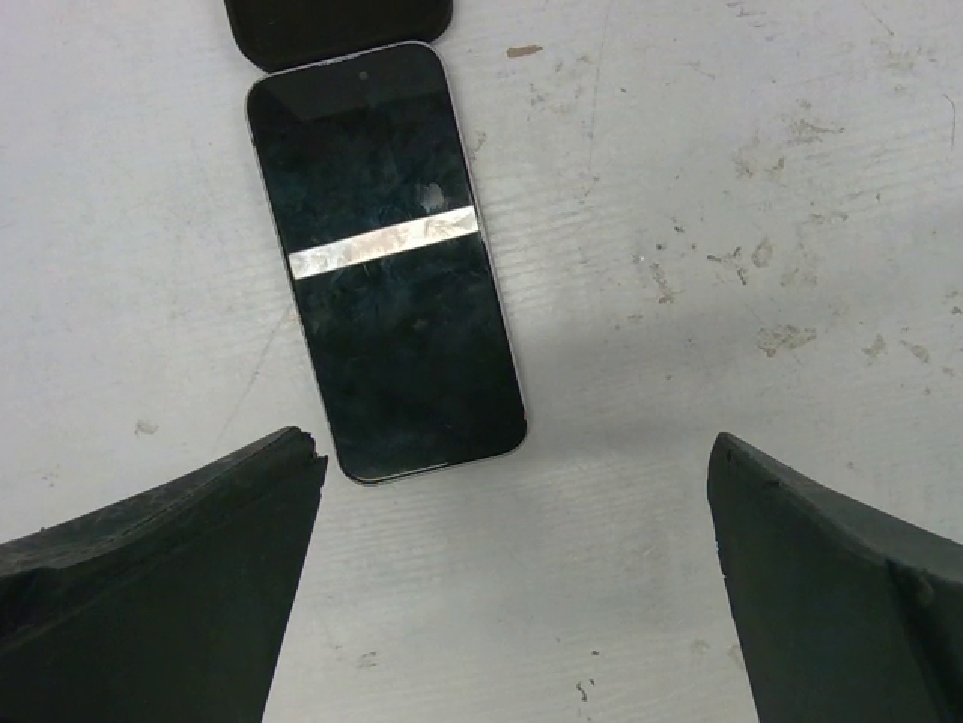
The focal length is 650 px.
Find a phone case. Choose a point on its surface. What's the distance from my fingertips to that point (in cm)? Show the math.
Where the fingertips would meet: pixel (508, 443), depth ≈ 14.9 cm
Phone case: pixel (292, 33), depth ≈ 22.4 cm
Forward = object depth − fingertip depth = 22.4 − 14.9 = 7.5 cm
Right of the fingertips ≈ -7.7 cm
Down from the fingertips ≈ -13.3 cm
Straight-line distance = √(forward² + right² + down²) = √(7.5² + (-7.7)² + (-13.3)²) = 17.1 cm
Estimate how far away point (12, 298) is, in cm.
23.5
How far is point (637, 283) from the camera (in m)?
0.238
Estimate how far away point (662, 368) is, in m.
0.240
